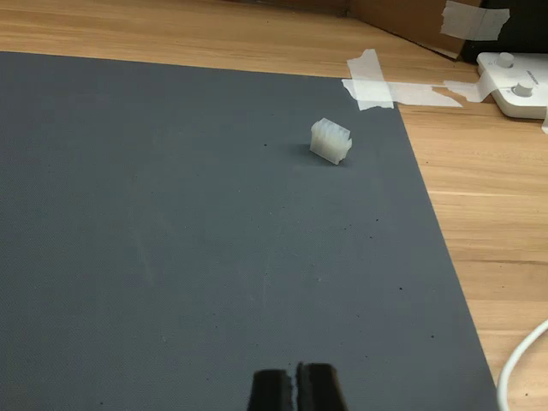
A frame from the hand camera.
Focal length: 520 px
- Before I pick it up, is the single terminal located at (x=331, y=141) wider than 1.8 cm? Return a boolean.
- True
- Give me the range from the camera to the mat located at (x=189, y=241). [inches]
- Looks like 12.3 in.
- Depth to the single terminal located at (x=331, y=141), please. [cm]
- Roughly 36.4 cm from the viewpoint.
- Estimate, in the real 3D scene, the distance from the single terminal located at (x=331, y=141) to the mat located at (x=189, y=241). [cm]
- About 12.4 cm, straight-line.
